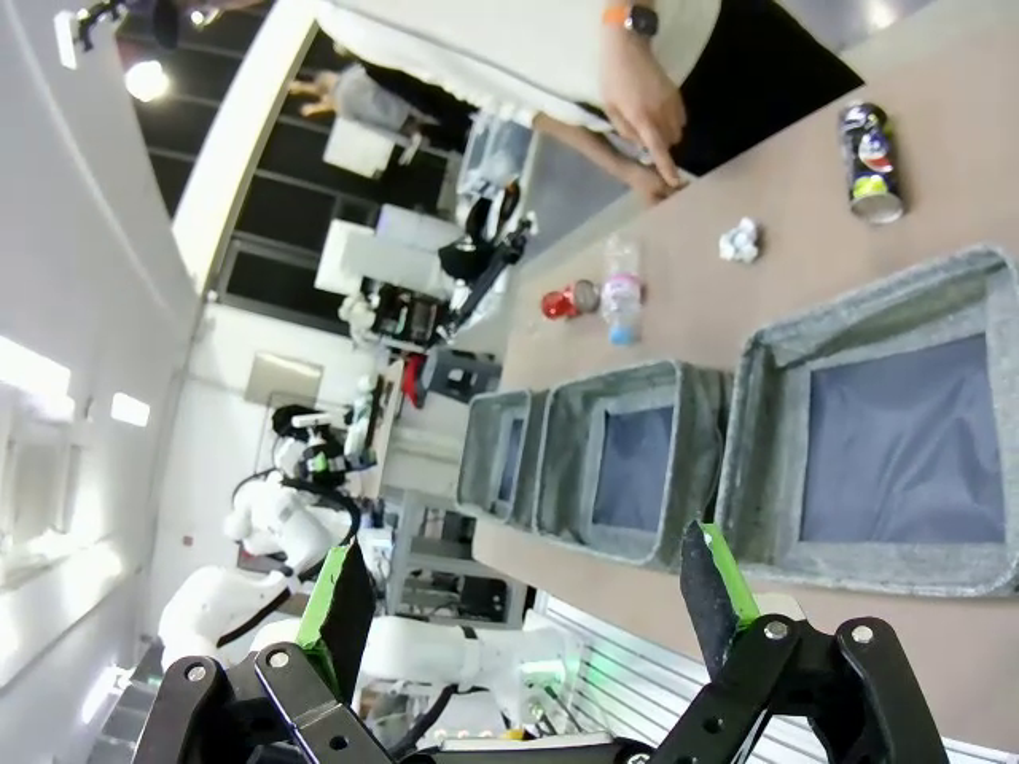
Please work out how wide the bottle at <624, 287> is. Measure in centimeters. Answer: 5.7 centimeters.
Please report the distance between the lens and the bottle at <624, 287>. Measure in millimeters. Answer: 802 millimeters.
